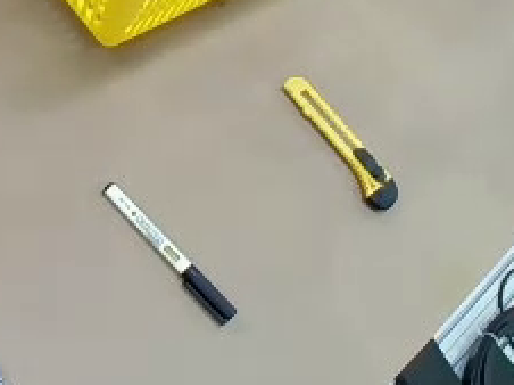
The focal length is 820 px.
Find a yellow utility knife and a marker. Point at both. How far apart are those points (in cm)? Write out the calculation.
Yellow utility knife: pixel (380, 192), depth ≈ 71.4 cm
Marker: pixel (194, 281), depth ≈ 60.9 cm
Gap across the image ≈ 16.7 cm
Depth gap = 71.4 − 60.9 = 10.5 cm
Distance = √(gap across the image² + depth gap²) = √(16.7² + 10.5²) = 19.7 cm
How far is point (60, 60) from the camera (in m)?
0.664
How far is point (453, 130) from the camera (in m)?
0.802
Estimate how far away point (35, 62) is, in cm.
65.2
